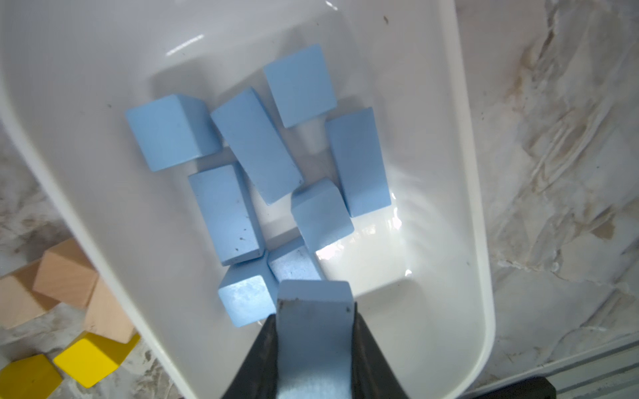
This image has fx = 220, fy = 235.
Which lies at the greater depth: the blue block at (315, 338) or pixel (507, 254)? Answer in a sentence. Comparing the blue block at (315, 338) with pixel (507, 254), the object at greater depth is pixel (507, 254).
Which lies at the greater depth: pixel (207, 56) or pixel (102, 33)? Answer in a sentence. Comparing pixel (207, 56) with pixel (102, 33), the object at greater depth is pixel (207, 56).
Which lies at the greater depth: pixel (338, 209) or pixel (291, 354)? Answer in a sentence. Comparing pixel (338, 209) with pixel (291, 354), the object at greater depth is pixel (338, 209).
camera to pixel (519, 61) distance pls
Answer in a sentence. From the lens, pixel (519, 61) is about 14.8 cm away.
what depth is pixel (212, 72) at
Answer in a sentence. Looking through the camera, pixel (212, 72) is about 13.4 cm away.
